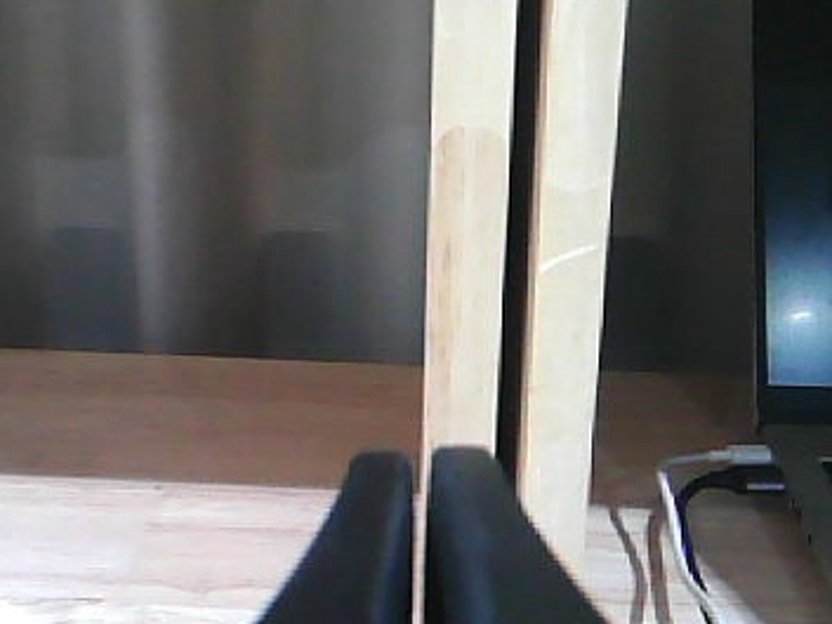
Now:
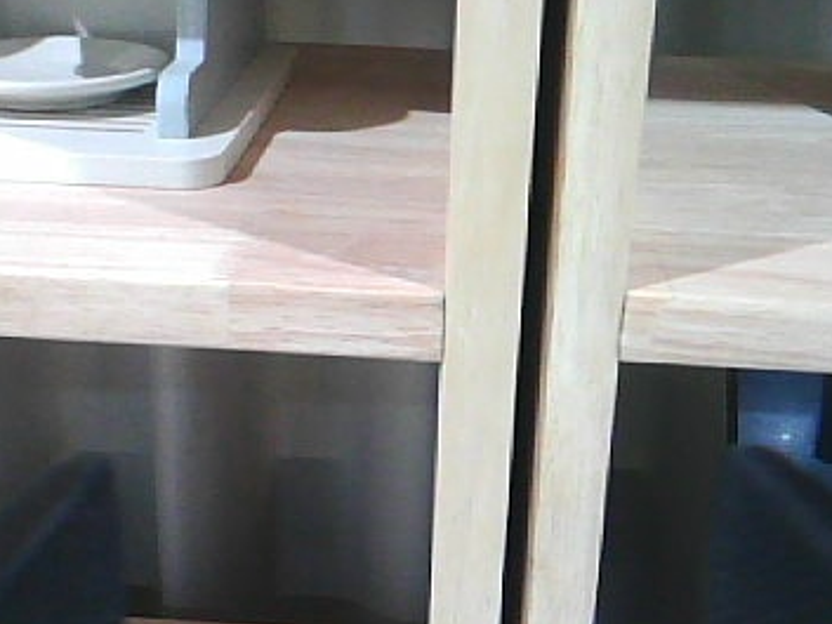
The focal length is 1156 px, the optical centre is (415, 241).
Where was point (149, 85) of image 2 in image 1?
out of view
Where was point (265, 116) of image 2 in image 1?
out of view
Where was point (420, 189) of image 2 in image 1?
out of view
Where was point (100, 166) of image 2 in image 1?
out of view
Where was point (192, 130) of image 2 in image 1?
out of view
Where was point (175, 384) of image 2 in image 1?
[151, 129]
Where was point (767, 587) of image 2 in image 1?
on the gripper
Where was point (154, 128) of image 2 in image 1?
out of view
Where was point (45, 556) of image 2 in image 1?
on the gripper
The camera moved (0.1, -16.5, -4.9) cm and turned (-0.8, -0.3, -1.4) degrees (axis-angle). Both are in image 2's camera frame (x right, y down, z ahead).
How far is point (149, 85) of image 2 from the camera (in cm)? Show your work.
In image 1: out of view, so can't triangulate
Depth by eye ≈ 44.3 cm
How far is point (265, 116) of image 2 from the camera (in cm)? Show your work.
In image 1: out of view, so can't triangulate
Depth by eye ≈ 44.0 cm
